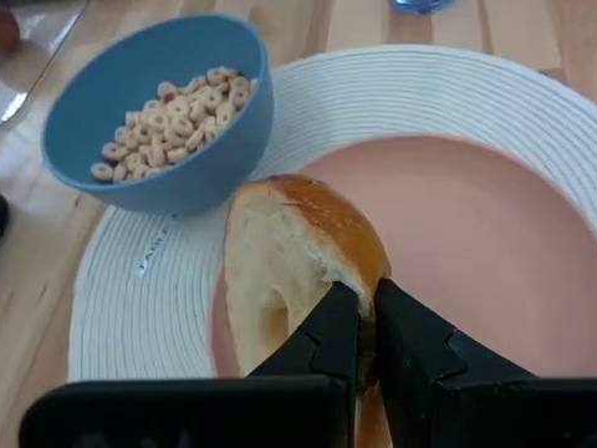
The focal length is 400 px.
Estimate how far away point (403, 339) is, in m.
0.072
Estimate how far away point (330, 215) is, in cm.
11.1
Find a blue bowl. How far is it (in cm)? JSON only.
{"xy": [192, 44], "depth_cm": 30.0}
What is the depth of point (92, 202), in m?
0.322
